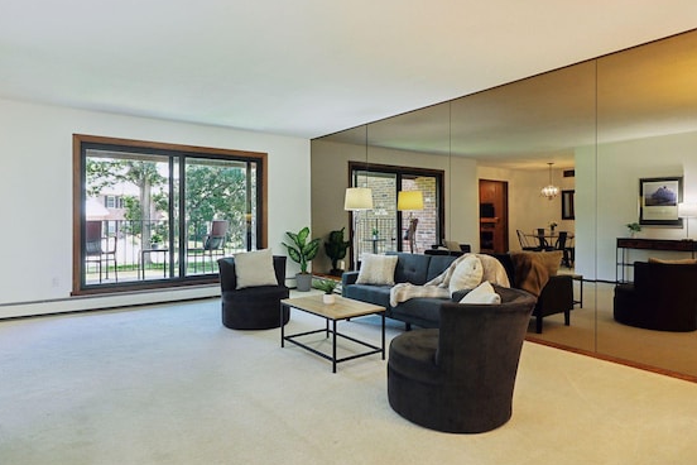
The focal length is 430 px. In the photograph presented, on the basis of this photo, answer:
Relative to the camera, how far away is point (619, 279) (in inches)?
163

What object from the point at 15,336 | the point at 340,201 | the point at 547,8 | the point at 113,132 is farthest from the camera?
the point at 340,201

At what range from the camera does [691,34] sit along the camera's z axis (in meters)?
3.43

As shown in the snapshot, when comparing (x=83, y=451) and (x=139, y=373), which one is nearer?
(x=83, y=451)

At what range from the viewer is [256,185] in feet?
23.8

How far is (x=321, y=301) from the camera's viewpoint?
417 centimetres

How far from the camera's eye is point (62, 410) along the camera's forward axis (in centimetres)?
270

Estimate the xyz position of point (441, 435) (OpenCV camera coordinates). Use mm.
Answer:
(521, 1146, 2438)

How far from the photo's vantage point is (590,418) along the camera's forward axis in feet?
8.73

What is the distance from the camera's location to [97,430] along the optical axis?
2.44 m

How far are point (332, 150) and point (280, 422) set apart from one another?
569 centimetres

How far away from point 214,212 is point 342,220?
2.19 m

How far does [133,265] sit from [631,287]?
20.1 ft

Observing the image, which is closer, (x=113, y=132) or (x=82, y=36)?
(x=82, y=36)

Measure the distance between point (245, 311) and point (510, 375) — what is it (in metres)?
2.95

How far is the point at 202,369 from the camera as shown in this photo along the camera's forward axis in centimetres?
345

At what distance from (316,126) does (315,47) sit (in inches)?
124

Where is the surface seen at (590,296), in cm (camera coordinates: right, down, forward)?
(235, 62, 425)

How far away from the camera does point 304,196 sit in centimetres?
771

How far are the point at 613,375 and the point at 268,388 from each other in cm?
268

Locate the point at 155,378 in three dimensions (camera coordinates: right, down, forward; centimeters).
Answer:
(-149, 113, 326)

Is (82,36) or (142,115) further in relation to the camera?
(142,115)

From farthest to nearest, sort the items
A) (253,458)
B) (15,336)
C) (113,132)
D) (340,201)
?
1. (340,201)
2. (113,132)
3. (15,336)
4. (253,458)
